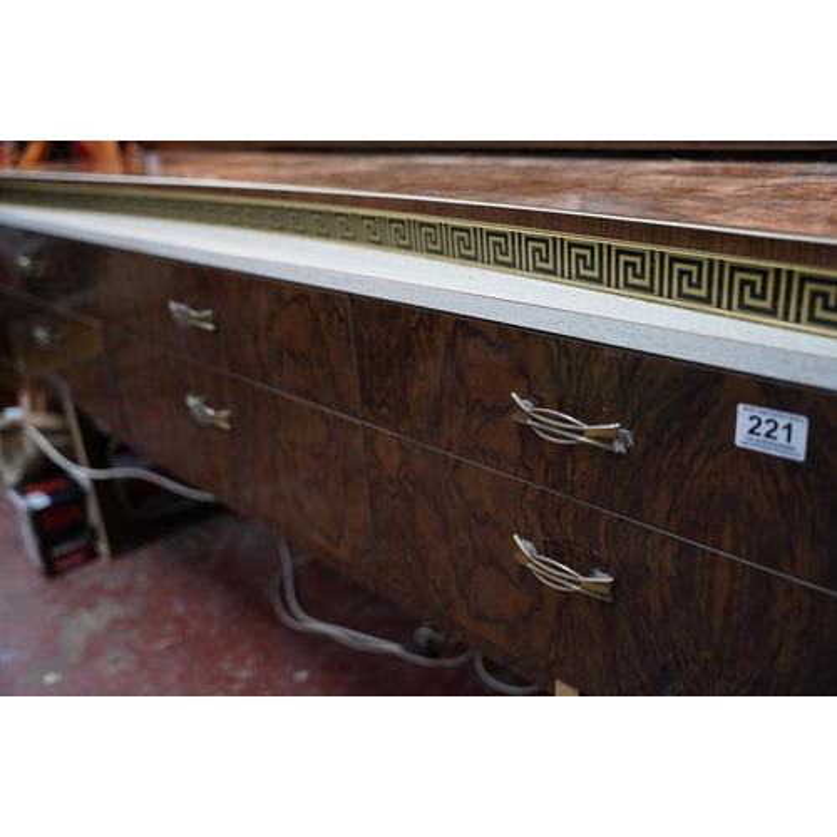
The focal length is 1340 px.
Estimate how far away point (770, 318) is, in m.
0.970
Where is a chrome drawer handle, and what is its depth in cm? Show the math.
Pixel: (571, 429)
Endpoints: (516, 414), (631, 446)
Size in pixels = √((631 - 516)² + (446 - 414)²) = 119 px
Physical size ≈ 9.6 cm
Distance from the camera = focal length · physical size / size in pixels = 1340 · 9.6 / 119 = 108.1 cm
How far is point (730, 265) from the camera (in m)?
0.984
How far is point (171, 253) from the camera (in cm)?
142.9
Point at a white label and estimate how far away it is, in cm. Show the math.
Pixel: (772, 432)
Endpoints: (739, 422), (807, 444)
Size in pixels = √((807 - 739)² + (444 - 422)²) = 71 px
Physical size ≈ 5.2 cm
Distance from the camera = focal length · physical size / size in pixels = 1340 · 5.2 / 71 = 98.1 cm
